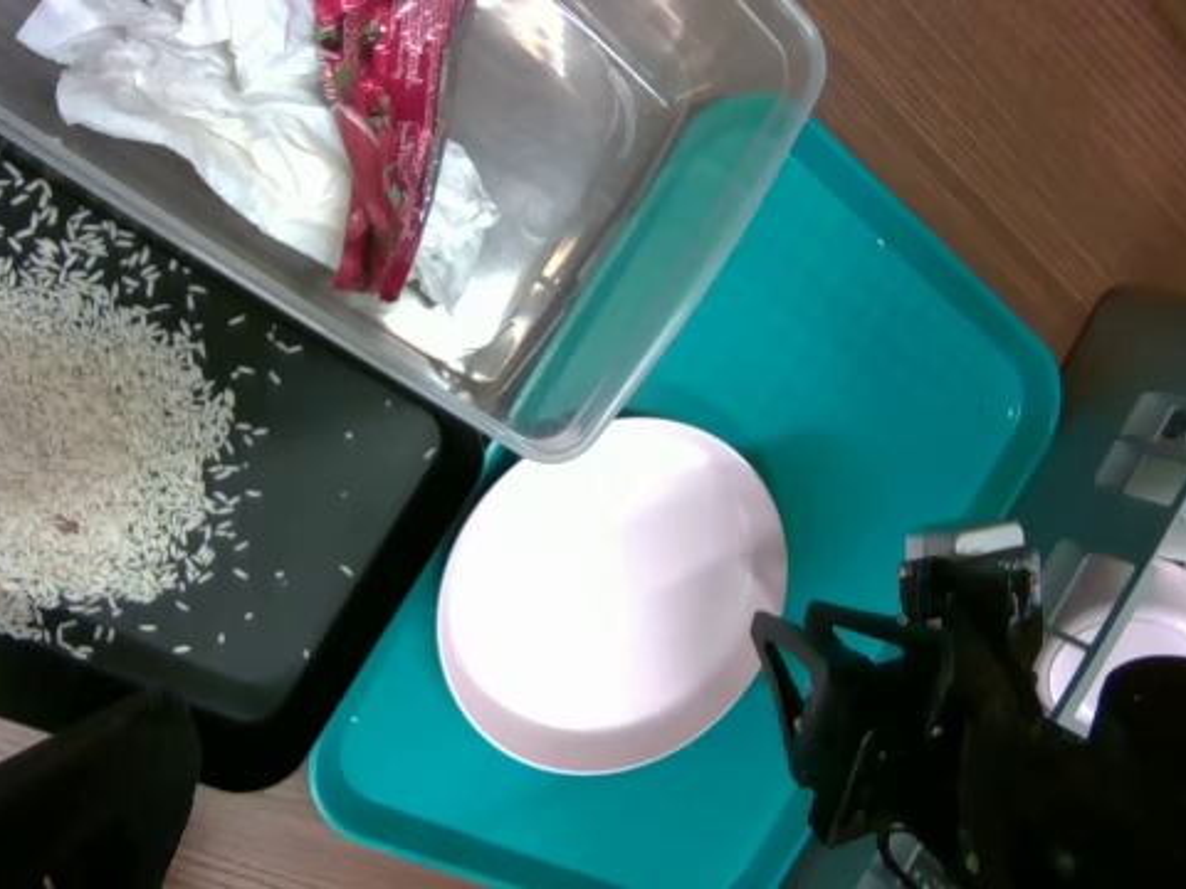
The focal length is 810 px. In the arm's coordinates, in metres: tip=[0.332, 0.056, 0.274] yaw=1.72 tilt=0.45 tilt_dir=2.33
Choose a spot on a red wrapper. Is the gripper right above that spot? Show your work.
Red wrapper: pixel (386, 38)
Spot straight below the gripper: (347, 400)
Error right in the picture ≈ 0.016 m
Error up in the picture ≈ 0.137 m
Picture right, in the arm's axes = (cos(yaw), sin(yaw)) = (cos(1.72), sin(1.72)) = (-0.149, 0.989)
Picture up, in the arm's axes = (-sin(yaw), cos(yaw)) = (-0.989, -0.149)
Move = error right × picture right + error up × picture up = 0.016 × (-0.149, 0.989) + 0.137 × (-0.989, -0.149) = (-0.138, -0.005) m
New position = tip + move = (0.332, 0.056) + (-0.138, -0.005) = (0.194, 0.051) m
Distance to move = √((-0.138)² + (-0.005)²) = 0.138 m
Lined up (within 0.02 m)? 0.138 ≥ 0.02, so no
